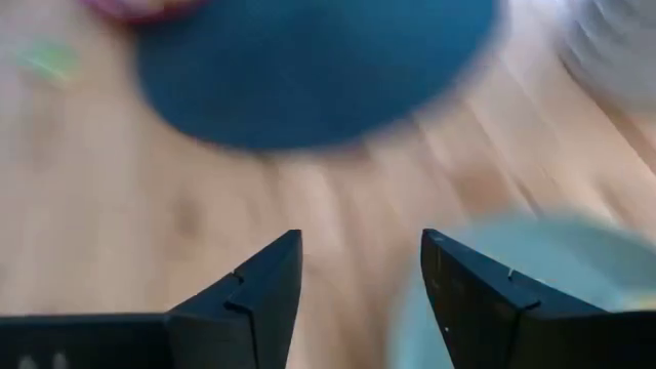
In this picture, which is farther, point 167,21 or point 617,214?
point 167,21

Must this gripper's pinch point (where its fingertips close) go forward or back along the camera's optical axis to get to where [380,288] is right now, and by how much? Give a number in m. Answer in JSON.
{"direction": "forward", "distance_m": 0.108}

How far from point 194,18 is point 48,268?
0.247 metres

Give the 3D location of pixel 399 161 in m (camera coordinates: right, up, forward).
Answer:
(0.049, 0.018, 0.249)

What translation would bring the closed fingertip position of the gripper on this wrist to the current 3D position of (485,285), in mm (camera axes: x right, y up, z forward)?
(21, -2, -41)

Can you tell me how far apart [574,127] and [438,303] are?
22.9 centimetres

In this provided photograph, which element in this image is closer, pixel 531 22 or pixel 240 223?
pixel 240 223

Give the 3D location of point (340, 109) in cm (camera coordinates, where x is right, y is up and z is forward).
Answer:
(0.6, 6.2, 26.8)

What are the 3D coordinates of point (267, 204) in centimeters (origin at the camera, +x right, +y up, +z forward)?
(-4.9, -1.4, 24.6)

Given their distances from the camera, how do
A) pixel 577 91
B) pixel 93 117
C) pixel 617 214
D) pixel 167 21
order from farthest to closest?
pixel 167 21, pixel 93 117, pixel 577 91, pixel 617 214

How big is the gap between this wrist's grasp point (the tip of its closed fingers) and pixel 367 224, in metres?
0.126

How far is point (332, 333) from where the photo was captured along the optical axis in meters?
0.210

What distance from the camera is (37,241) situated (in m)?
0.250

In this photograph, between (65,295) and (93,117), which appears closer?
(65,295)

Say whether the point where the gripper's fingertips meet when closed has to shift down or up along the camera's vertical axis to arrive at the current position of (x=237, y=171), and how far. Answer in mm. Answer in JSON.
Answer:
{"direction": "up", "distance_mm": 29}

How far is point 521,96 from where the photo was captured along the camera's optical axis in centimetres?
26.0

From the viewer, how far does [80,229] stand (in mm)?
251

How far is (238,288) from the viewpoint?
6.8 centimetres

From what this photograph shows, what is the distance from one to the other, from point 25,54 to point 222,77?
0.208 m

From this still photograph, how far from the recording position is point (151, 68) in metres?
0.301

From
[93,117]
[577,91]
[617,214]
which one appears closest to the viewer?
[617,214]

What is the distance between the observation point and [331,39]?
0.971ft

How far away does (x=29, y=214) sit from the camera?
259 mm

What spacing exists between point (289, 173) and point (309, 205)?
0.030 meters

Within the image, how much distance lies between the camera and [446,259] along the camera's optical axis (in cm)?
8.5

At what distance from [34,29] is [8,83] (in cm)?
6.7

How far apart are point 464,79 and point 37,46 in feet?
1.325
